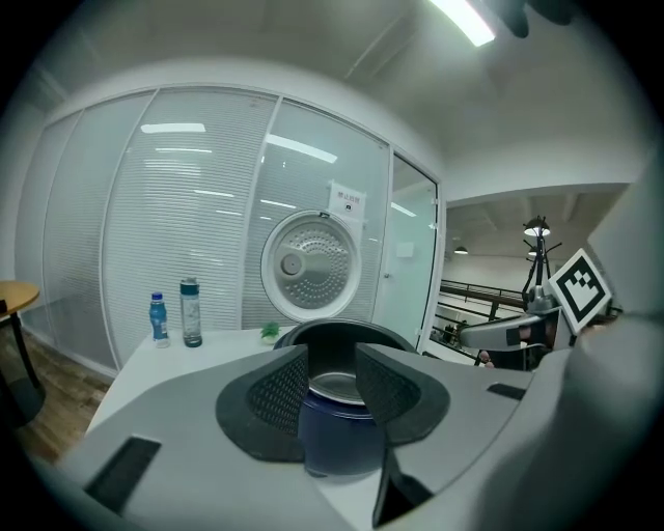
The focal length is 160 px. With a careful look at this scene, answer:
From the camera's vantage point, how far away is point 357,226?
1211mm

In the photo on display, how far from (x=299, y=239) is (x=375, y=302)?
1189mm

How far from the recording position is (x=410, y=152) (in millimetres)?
1439

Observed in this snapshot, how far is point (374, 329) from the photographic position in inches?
13.64

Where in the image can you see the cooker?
(338,441)

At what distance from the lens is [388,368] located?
0.230 feet

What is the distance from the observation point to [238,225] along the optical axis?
2.851 feet

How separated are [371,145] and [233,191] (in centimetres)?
125.6

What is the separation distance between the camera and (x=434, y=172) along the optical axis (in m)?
1.64

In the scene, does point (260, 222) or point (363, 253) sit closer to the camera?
point (260, 222)

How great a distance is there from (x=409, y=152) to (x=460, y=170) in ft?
3.04

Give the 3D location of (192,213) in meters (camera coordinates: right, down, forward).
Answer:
(-0.840, -0.329, 0.739)

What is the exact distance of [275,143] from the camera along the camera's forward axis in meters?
0.90

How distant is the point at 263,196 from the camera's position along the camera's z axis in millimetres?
913

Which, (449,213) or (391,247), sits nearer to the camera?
(391,247)

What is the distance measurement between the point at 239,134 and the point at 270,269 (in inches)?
45.11

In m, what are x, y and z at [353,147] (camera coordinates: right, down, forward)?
(0.188, -1.031, 1.153)

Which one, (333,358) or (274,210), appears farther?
(274,210)
